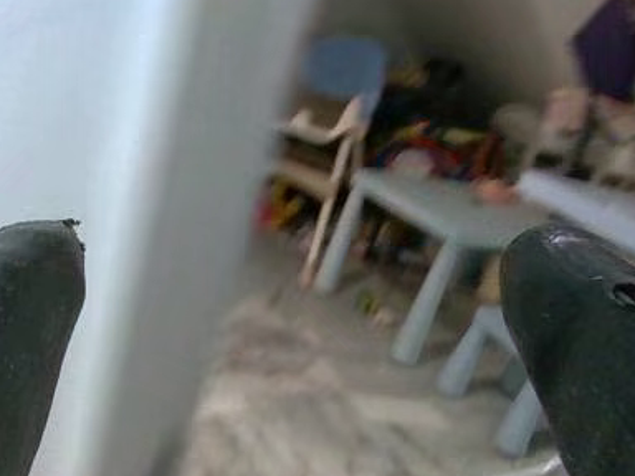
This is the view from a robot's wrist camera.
d(the spot at (579,263), the spot at (17,328)) (millimetres)	68
camera-to-spot at (615,346) distance (millimetres)	77
the spot at (571,309) distance to camera (millimetres)	87
